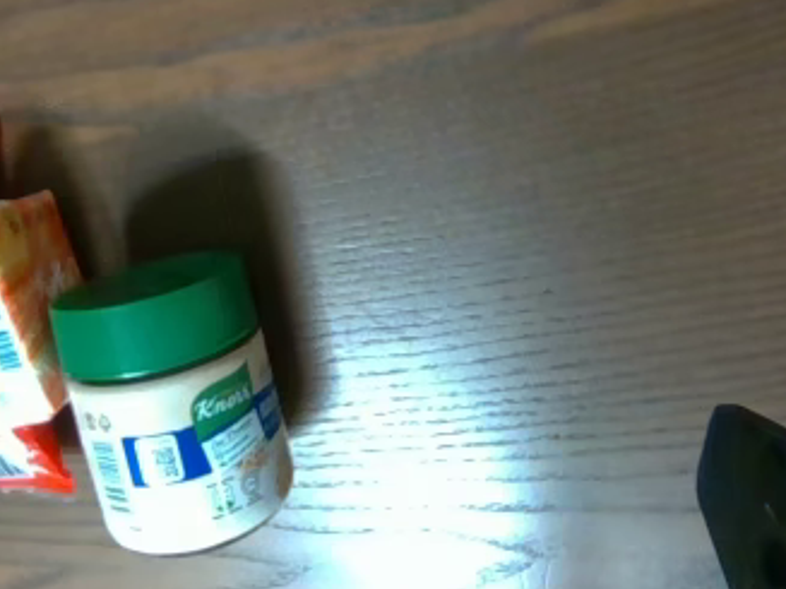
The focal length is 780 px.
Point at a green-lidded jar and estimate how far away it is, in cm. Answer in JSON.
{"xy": [157, 328], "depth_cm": 23.2}
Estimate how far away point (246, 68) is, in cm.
27.1
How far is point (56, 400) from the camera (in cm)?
26.5
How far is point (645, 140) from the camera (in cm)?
24.1
